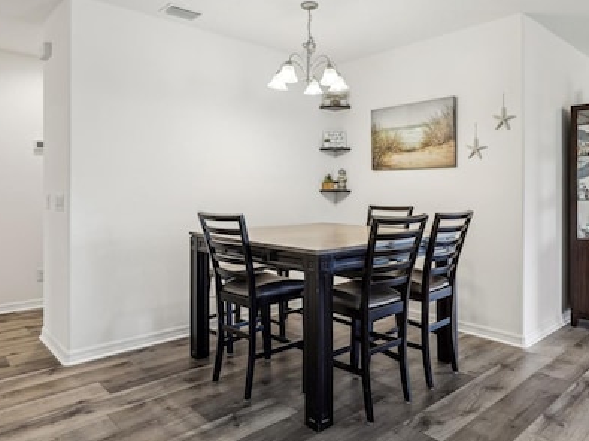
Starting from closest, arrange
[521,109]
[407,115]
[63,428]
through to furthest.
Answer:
[63,428]
[521,109]
[407,115]

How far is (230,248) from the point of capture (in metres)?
2.68

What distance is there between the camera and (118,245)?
343cm

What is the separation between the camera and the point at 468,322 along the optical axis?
3780 mm

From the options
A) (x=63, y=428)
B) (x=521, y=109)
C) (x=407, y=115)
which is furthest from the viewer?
(x=407, y=115)

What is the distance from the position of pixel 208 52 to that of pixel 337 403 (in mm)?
2833

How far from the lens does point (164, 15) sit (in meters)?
3.45

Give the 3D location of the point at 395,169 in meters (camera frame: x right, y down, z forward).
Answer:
(0.94, -0.48, 4.28)

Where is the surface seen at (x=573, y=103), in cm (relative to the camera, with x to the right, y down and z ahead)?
(249, -105, 406)

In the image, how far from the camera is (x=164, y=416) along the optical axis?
2.47m

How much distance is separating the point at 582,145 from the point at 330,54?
2328 mm

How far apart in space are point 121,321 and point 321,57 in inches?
113

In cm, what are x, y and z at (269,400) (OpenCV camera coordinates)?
(-13, 97, 262)

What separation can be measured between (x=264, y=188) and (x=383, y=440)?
8.49ft

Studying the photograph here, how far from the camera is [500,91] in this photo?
3.48 meters

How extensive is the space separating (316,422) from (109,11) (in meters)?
2.97

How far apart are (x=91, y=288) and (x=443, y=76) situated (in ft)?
10.4

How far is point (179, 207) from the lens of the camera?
375 centimetres

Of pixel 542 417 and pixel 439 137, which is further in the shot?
pixel 439 137

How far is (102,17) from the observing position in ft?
10.6

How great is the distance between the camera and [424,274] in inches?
106

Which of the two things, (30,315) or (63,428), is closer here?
(63,428)

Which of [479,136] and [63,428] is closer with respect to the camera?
[63,428]
